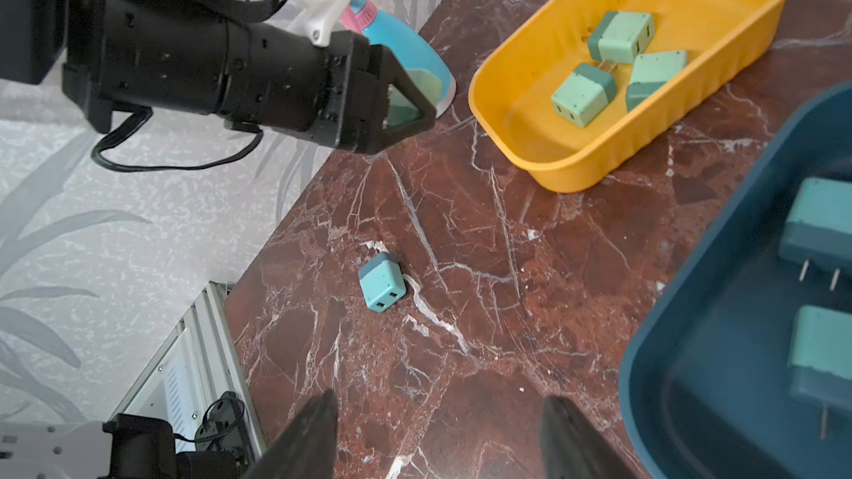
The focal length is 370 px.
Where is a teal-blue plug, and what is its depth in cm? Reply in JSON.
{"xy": [384, 288], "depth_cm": 37.8}
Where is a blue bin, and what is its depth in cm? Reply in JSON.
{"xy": [730, 448], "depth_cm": 21.4}
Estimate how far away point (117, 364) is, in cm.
59.3
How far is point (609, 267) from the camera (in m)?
0.296
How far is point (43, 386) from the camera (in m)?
0.542
